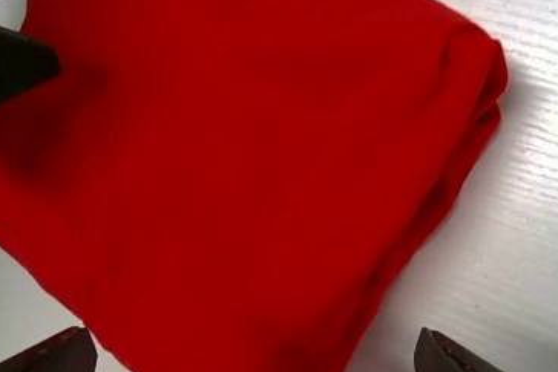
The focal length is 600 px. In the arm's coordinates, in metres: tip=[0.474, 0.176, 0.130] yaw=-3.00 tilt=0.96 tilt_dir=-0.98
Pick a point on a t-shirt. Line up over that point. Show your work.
T-shirt: at (235, 175)
Where the gripper would land: (411, 304)
Offset right in the picture ≈ -0.060 m
Offset up in the picture ≈ 0.052 m
Picture right, in the arm's axes = (cos(yaw), sin(yaw)) = (cos(-3.00), sin(-3.00)) = (-0.990, -0.141)
Picture up, in the arm's axes = (-sin(yaw), cos(yaw)) = (0.141, -0.990)
Move = offset right × picture right + offset up × picture up = -0.060 × (-0.990, -0.141) + 0.052 × (0.141, -0.990) = (0.067, -0.043) m
Goal = tip + move = (0.474, 0.176) + (0.067, -0.043) = (0.541, 0.133) m
Length of the move = √(0.067² + (-0.043)²) = 0.080 m
Lined up before moving (within 0.02 m)? 0.080 ≥ 0.02, so no
